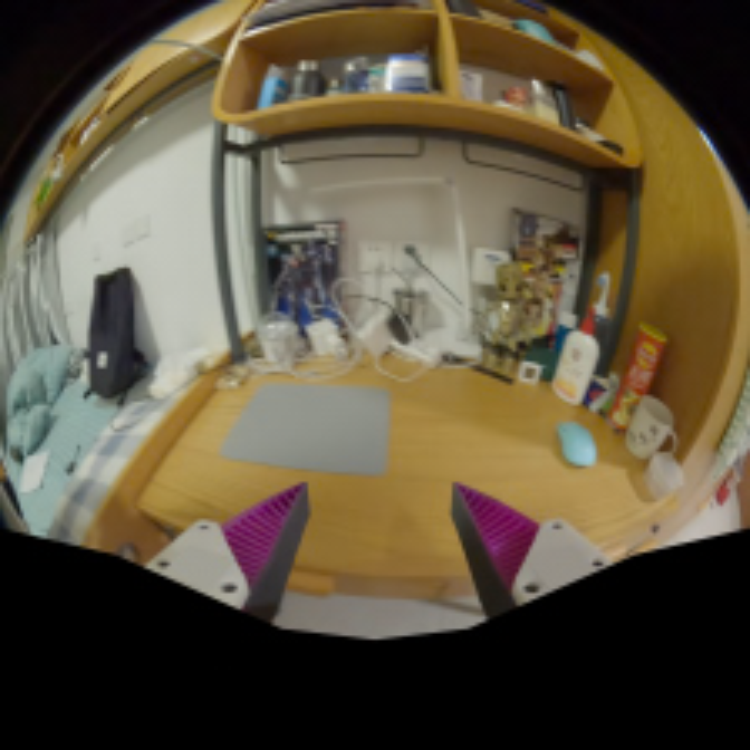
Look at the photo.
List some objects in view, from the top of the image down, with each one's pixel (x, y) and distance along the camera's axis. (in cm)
- gold robot figurine: [510, 319]; 61.7 cm
- white glue bottle: [577, 363]; 47.6 cm
- gray mouse pad: [343, 430]; 46.9 cm
- blue computer mouse: [577, 443]; 38.2 cm

